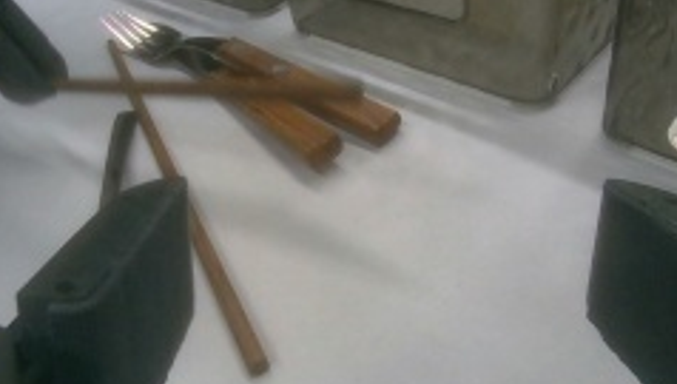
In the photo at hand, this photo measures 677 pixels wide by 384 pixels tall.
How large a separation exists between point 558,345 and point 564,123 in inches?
3.99

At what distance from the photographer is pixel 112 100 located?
312mm

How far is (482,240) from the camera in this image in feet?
0.681

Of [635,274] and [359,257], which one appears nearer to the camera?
[635,274]

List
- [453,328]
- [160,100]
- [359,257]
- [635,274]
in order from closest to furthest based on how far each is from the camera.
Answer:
[635,274]
[453,328]
[359,257]
[160,100]

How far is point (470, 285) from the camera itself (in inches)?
7.69

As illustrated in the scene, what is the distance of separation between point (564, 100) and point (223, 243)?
14.8 cm

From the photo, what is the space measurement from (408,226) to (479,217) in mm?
25

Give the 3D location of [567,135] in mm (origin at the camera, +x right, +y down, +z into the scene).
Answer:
(88, -22, 238)

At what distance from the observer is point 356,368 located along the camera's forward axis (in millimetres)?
181

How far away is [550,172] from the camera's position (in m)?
0.225

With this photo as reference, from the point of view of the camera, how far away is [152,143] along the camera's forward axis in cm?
27.5

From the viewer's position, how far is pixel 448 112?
261mm

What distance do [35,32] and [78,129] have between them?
0.182ft

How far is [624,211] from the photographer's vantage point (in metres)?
0.089

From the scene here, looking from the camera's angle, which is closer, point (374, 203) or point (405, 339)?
point (405, 339)

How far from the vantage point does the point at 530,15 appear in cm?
22.3

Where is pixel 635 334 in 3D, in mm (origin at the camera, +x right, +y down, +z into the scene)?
(42, 20, 88)

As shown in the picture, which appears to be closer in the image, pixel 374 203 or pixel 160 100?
pixel 374 203

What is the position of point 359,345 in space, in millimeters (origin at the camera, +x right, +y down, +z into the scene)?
(6, 46, 186)

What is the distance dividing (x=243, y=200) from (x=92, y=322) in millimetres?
178

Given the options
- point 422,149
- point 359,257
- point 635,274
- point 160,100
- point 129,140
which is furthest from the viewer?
point 160,100

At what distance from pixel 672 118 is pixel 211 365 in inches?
6.68
